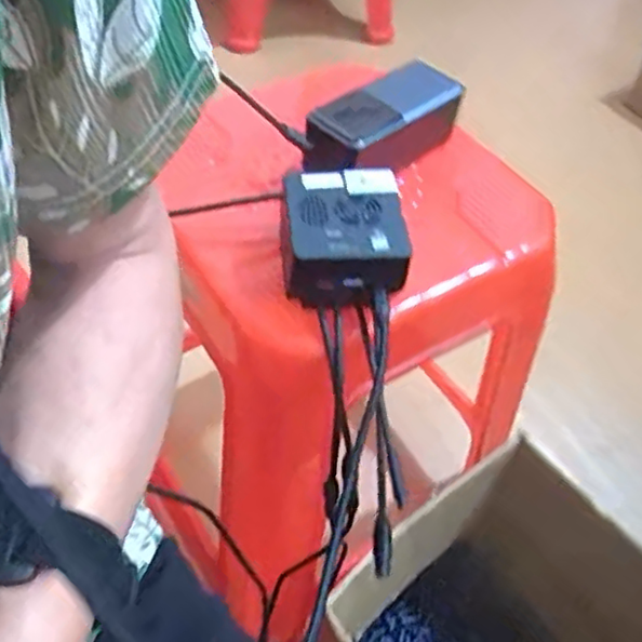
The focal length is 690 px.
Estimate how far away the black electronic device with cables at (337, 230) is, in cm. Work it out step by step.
Opposite edges: (345, 170), (345, 307)
Physical span ≈ 8.7 cm
Apparent span = 307 - 170 = 137 px
Depth = focal length · physical span / apparent span = 690 · 8.7 / 137 = 43.8 cm
